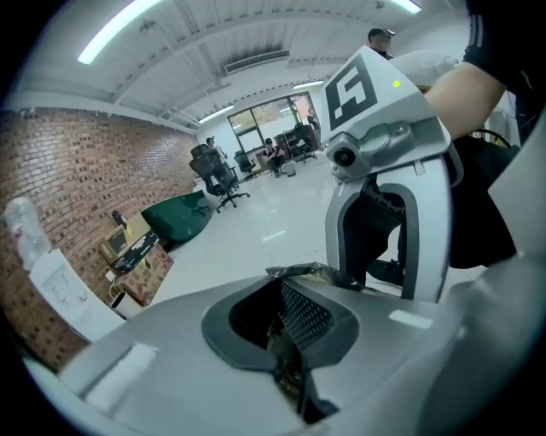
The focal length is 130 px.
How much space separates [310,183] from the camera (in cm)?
186.7

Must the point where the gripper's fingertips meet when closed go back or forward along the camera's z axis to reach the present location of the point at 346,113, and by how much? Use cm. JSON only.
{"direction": "back", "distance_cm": 2.7}

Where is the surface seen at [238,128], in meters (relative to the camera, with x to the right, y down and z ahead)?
(-1.374, -3.220, 4.292)

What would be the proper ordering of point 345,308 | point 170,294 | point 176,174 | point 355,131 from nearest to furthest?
point 345,308 → point 355,131 → point 170,294 → point 176,174

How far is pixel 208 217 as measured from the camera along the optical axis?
213.4 centimetres

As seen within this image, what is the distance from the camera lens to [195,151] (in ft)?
5.561

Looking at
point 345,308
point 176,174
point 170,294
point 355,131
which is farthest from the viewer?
point 176,174

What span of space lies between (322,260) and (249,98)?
18.342 ft

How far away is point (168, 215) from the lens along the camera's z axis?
137.3 centimetres

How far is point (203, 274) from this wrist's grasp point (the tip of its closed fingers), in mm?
1101

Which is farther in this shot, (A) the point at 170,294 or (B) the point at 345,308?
(A) the point at 170,294

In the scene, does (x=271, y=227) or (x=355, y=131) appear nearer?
(x=355, y=131)

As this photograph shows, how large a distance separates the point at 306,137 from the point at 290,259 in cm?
388.4

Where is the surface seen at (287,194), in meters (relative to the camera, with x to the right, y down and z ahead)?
(0.177, -0.258, 1.816)

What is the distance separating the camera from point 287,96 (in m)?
4.061

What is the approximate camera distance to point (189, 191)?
2.796m

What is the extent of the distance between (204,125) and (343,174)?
5666 mm

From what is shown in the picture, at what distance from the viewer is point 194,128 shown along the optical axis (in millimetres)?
3750

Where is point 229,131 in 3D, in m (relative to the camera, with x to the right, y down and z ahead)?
(-1.719, -3.069, 4.249)

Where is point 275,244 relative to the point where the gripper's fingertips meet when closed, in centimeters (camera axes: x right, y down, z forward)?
(-0.4, 18.9, 83.8)

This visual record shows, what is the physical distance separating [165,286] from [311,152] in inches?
181.72

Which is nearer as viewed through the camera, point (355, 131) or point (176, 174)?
point (355, 131)

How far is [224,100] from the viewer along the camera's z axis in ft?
10.563

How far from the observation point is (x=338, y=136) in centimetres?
9.5

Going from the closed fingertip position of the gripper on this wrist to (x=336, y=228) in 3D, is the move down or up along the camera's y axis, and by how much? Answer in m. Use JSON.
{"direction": "up", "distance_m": 0.038}

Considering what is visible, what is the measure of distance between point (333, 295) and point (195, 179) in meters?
3.978

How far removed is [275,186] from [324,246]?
5.981 feet
